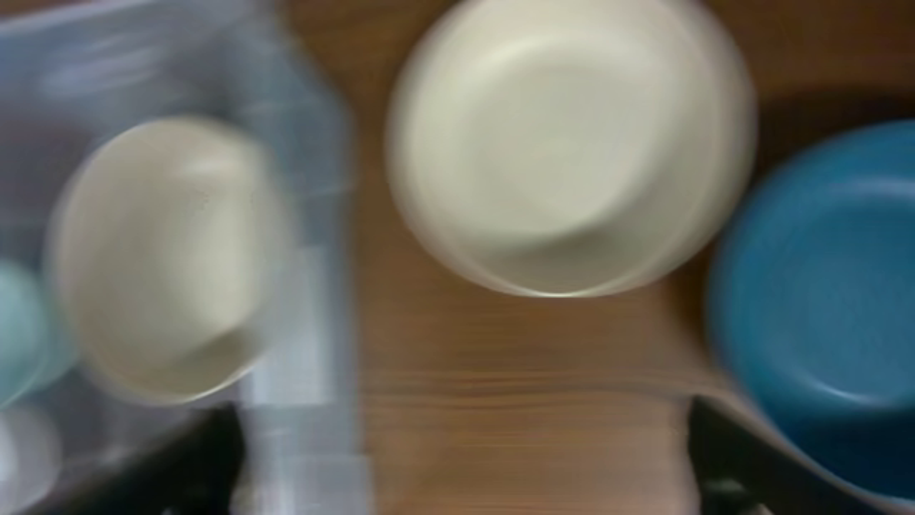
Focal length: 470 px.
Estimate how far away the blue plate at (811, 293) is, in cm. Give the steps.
Physical size ≈ 17.9 cm
Opposite edges: (811, 150), (811, 457)
Size in pixels = 457 - 150 = 307 px
Depth = focal length * physical size / size in pixels = 470 * 17.9 / 307 = 27.4 cm
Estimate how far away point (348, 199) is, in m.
0.368
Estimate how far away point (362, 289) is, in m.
0.362
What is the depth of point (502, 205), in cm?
33.9
